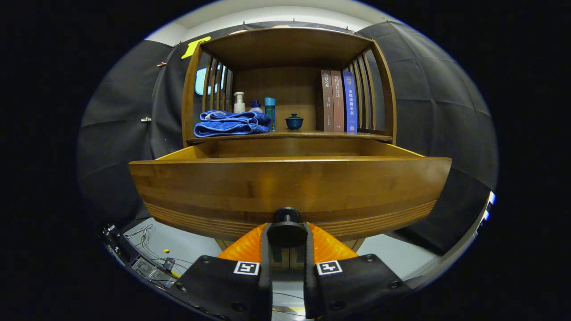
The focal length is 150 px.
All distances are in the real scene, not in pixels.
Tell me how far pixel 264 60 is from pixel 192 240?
0.957 metres

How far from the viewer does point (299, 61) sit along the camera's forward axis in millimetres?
480

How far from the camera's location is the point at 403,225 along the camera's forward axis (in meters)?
0.157

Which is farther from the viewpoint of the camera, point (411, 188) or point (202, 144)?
point (202, 144)

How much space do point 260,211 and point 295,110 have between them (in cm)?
57.5

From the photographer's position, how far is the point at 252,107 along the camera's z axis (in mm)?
508

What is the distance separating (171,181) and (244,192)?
0.329 feet

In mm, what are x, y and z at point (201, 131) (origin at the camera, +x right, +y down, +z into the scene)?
(-223, -102, 314)

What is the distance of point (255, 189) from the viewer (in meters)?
0.138

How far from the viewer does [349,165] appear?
0.131 meters

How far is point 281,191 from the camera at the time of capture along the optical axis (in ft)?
0.455

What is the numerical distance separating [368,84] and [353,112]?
0.143m

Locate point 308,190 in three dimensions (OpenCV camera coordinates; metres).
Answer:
(0.019, 0.026, 0.139)

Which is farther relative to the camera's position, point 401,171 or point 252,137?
point 252,137

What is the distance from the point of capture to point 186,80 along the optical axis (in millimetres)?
244

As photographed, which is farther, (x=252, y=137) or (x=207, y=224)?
(x=252, y=137)

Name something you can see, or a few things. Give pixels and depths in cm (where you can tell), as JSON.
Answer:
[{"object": "countertop", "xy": [307, 133], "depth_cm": 30.6}, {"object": "teal cylinder", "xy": [270, 112]}, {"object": "pale pump bottle", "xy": [239, 102], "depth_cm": 48.1}]

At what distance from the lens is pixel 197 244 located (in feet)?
1.470
